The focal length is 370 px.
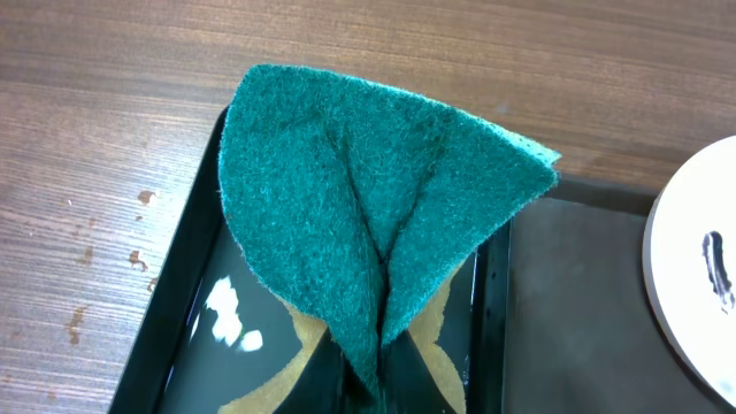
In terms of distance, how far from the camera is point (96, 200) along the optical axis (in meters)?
0.257

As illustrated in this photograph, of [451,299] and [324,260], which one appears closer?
[324,260]

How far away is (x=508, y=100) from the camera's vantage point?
0.298 m

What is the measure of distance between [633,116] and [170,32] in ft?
1.273

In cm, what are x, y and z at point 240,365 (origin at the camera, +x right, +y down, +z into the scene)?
(-7.5, 9.2, 21.8)

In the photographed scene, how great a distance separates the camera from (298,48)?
1.021ft

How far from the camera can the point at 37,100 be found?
285 millimetres

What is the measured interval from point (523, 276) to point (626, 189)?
0.320ft

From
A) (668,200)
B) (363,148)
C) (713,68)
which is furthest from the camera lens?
(713,68)

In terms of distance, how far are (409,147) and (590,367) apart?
0.224 meters

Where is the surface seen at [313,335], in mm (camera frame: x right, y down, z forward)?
(-12, 29, 83)

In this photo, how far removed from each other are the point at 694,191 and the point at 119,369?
0.376 m

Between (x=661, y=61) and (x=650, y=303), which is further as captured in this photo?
(x=661, y=61)

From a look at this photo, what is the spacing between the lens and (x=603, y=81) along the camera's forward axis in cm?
30.9

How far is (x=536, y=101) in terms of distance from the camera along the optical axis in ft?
0.981

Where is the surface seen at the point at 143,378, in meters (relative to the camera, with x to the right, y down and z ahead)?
(-0.118, 0.090, 0.193)

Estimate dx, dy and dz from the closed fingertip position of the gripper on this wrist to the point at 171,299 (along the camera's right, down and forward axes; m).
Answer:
(-0.109, 0.018, 0.113)

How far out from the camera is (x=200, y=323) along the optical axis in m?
0.225

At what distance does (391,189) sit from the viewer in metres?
0.080

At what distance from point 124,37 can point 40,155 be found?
0.389ft

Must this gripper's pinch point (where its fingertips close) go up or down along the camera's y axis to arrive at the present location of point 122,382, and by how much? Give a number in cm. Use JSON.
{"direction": "down", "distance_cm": 5.1}

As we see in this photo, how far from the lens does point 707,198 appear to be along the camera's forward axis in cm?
24.4

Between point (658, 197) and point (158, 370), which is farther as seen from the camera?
point (658, 197)

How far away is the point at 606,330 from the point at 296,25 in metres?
0.328

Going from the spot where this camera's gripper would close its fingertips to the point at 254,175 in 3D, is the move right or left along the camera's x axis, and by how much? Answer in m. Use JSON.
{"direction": "left", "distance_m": 0.023}

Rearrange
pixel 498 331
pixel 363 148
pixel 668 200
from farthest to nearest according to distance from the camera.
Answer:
pixel 668 200
pixel 498 331
pixel 363 148

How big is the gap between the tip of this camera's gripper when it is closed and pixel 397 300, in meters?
0.020
